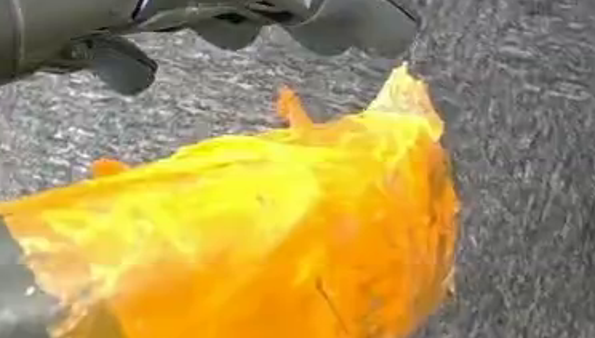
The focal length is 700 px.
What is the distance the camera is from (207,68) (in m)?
0.695

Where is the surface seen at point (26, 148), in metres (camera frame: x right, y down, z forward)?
(-0.297, -0.023, 0.739)

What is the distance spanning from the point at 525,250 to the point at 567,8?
0.209m

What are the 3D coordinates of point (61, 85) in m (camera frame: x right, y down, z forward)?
(-0.253, -0.089, 0.732)

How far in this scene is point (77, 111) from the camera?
0.725 meters

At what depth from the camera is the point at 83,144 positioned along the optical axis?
28.44 inches

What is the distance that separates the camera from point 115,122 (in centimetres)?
71.3

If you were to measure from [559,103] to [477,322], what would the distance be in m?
0.198

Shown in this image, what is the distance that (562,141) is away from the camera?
60.7cm

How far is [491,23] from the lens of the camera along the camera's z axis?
0.636 metres

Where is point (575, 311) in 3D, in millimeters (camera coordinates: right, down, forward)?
(228, 118, 587)

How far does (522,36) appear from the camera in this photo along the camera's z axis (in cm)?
62.9

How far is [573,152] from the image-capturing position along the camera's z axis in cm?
60.5

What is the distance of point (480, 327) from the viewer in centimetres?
60.3
